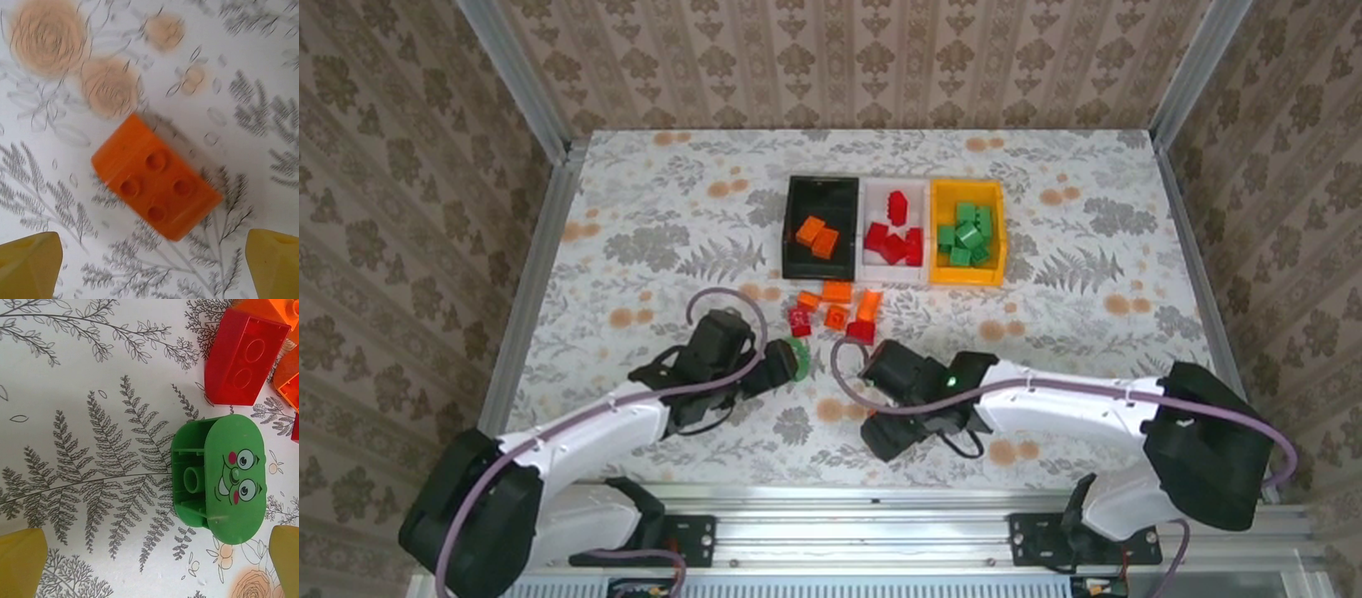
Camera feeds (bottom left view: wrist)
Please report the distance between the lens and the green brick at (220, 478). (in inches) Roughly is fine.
4 in
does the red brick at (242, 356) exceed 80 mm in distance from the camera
yes
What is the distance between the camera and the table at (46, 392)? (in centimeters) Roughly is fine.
11 cm
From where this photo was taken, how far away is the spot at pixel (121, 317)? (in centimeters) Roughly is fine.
12 cm
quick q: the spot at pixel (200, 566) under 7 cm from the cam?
no
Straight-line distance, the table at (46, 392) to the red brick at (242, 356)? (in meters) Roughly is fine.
0.10 m
